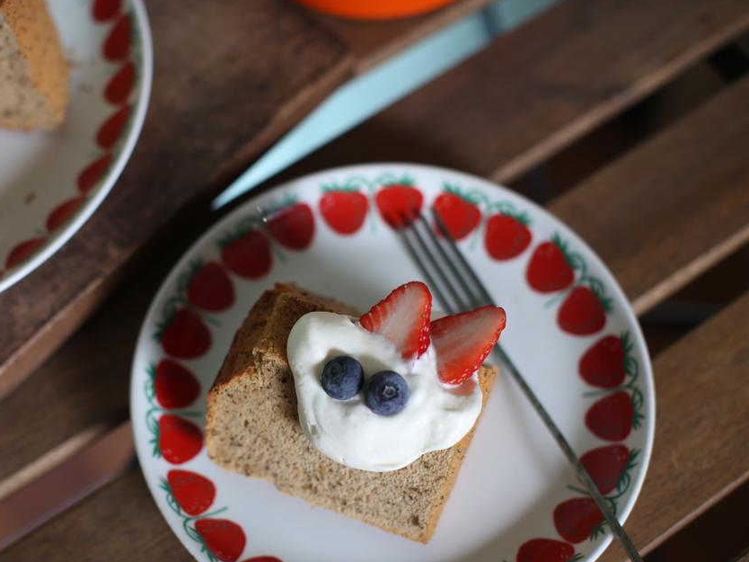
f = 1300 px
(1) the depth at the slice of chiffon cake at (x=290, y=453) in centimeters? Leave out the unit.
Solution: 43.8
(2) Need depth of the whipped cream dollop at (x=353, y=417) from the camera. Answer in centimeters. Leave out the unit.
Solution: 40.2
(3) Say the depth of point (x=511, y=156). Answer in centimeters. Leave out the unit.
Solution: 50.1
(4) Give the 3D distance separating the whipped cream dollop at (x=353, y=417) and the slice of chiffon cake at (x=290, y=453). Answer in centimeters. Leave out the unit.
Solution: 4.3
